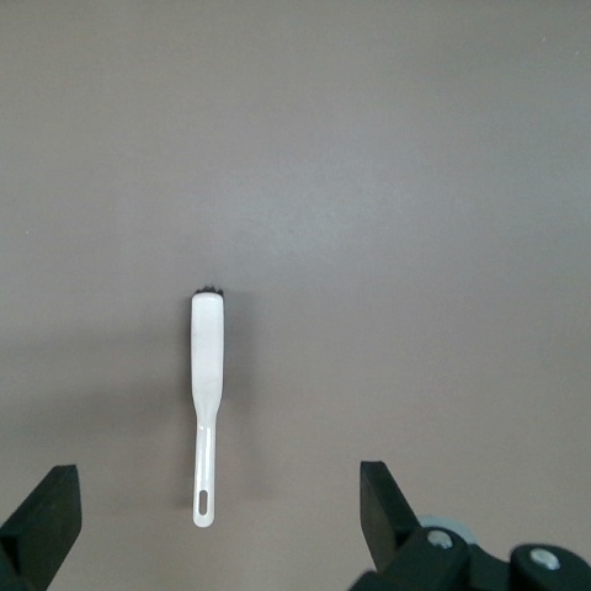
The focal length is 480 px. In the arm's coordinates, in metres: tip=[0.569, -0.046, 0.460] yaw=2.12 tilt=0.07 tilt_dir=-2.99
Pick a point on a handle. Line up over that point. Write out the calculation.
Handle: pixel (206, 434)
Spot straight below the gripper: (231, 323)
Gap right in the image ≈ -0.032 m
Gap up in the image ≈ -0.132 m
Image right, in the arm's axes = (cos(yaw), sin(yaw)) = (cos(2.12), sin(2.12)) = (-0.522, 0.853)
Image up, in the arm's axes = (-sin(yaw), cos(yaw)) = (-0.853, -0.522)
Move = gap right × image right + gap up × image up = -0.032 × (-0.522, 0.853) + (-0.132) × (-0.853, -0.522) = (0.129, 0.042) m
Target = tip + move = (0.569, -0.046) + (0.129, 0.042) = (0.698, -0.004) m
Length of the move = √(0.129² + 0.042²) = 0.136 m
Lined up before moving (within 0.02 m)? 0.136 ≥ 0.02, so no
